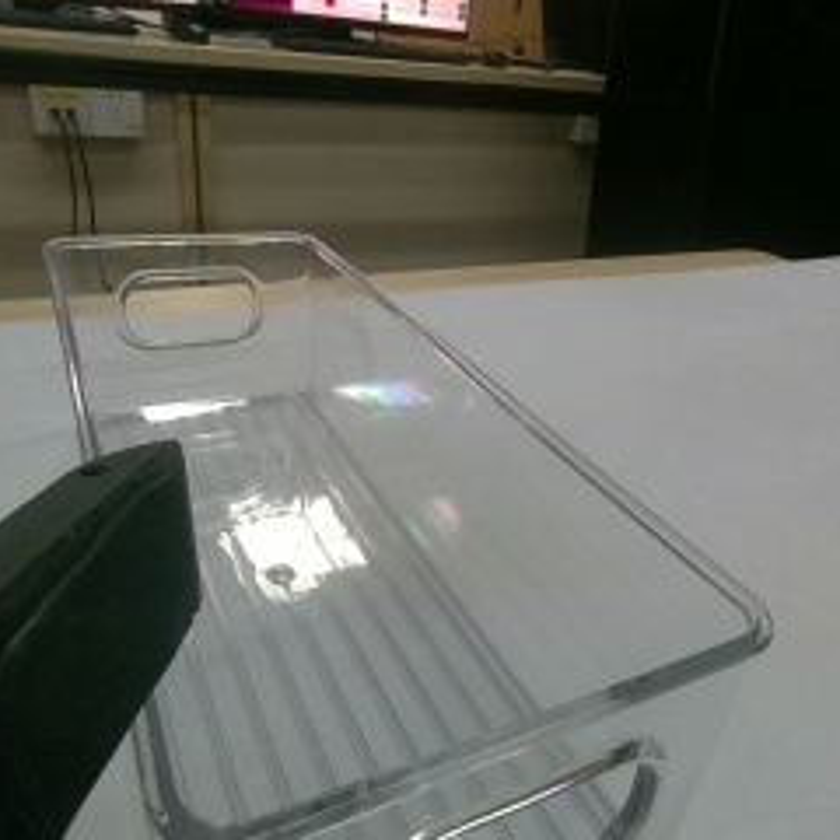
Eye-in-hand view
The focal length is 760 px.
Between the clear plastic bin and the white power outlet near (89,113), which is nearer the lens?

the clear plastic bin

